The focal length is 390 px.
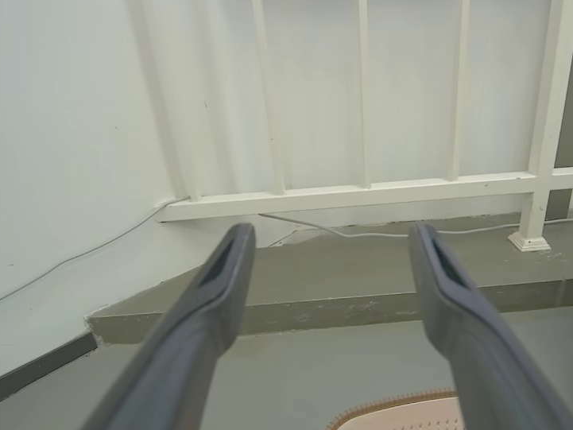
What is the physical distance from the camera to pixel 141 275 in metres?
0.899

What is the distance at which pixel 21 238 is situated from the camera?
0.720 meters

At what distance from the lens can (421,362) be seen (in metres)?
0.711

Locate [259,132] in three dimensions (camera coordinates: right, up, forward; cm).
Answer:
(-6.8, 21.4, 100.8)

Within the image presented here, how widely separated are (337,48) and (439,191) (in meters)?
0.440

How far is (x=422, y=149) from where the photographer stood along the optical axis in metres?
1.048

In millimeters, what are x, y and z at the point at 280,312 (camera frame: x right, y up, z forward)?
(-11, -205, 821)

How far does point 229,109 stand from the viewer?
93.0cm

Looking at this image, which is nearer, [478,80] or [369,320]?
[369,320]

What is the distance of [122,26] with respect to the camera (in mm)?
732

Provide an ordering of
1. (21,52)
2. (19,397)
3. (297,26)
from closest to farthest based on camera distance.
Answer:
(21,52), (19,397), (297,26)

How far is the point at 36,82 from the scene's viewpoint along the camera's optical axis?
2.197ft

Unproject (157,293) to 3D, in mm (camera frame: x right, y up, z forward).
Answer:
(-289, -177, 898)

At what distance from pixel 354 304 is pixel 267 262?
0.861 ft

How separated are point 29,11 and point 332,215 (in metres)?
0.787

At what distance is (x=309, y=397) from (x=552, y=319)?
0.528 metres

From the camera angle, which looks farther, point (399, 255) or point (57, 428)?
point (399, 255)

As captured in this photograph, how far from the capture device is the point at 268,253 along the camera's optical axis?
3.353ft

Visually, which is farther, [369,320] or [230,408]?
[369,320]

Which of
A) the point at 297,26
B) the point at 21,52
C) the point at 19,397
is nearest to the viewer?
the point at 21,52

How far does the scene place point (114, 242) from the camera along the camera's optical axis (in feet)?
2.745

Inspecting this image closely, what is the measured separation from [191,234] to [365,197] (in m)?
0.425

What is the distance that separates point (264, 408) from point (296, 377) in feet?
0.275
